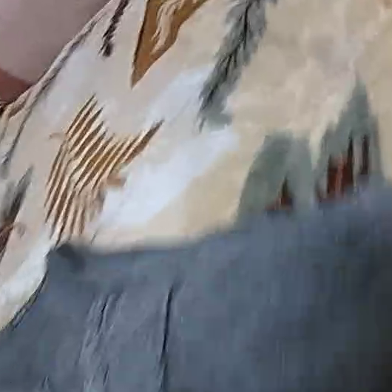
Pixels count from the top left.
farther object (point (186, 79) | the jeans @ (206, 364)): Point (186, 79).
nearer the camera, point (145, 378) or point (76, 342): Point (145, 378).
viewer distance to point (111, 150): 35.8 cm.
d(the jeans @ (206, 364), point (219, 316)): 2.0 cm.
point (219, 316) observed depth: 17.4 cm.
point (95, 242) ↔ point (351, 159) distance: 19.6 cm.
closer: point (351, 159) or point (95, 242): Point (351, 159).
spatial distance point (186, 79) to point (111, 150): 8.6 cm.
